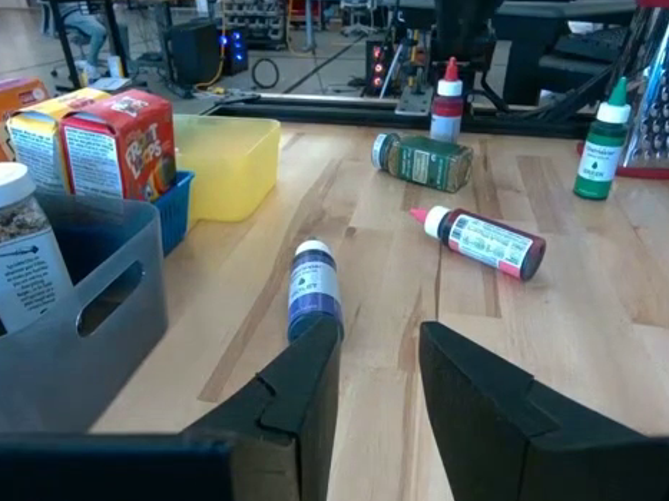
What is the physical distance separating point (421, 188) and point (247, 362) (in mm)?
277

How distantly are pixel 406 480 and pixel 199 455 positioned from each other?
210mm

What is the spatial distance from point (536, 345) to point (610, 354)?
0.043 metres

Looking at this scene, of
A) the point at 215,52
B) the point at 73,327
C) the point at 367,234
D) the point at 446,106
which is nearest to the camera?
the point at 73,327

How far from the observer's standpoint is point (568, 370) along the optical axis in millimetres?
266

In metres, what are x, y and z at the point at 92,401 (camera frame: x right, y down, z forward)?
(-0.131, 0.082, 0.249)

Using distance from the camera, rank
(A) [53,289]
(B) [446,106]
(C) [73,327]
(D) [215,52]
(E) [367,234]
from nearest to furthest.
(C) [73,327], (A) [53,289], (E) [367,234], (B) [446,106], (D) [215,52]

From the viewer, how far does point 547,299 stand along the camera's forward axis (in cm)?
31.6

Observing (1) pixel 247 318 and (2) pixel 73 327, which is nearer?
(2) pixel 73 327

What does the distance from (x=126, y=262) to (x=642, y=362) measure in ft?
0.999

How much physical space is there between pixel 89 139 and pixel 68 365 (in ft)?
0.550

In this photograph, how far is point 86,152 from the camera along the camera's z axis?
32.9 centimetres

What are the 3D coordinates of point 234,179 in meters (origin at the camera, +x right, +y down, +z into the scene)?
(-0.092, -0.066, 0.430)

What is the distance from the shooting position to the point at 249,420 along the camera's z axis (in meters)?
0.061

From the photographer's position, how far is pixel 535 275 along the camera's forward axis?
34.5 centimetres

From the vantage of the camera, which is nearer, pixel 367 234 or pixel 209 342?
pixel 209 342

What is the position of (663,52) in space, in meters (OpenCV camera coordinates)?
(0.361, -0.218, 0.503)

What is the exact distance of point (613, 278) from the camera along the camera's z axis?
1.094ft

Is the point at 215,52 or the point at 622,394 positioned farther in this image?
the point at 215,52

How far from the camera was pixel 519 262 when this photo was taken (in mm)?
341

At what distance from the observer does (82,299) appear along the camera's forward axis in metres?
0.231

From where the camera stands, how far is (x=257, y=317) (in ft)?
1.016

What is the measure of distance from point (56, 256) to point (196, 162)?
6.60 inches
